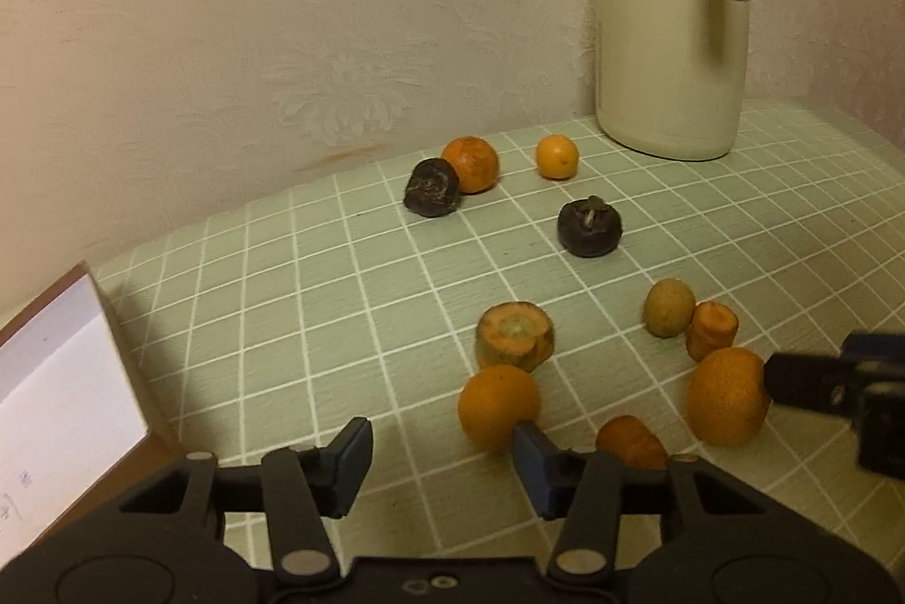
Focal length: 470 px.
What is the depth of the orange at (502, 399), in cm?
18.0
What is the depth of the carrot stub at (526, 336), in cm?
21.1
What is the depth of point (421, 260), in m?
0.28
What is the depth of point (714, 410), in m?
0.15
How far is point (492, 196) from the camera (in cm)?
32.1
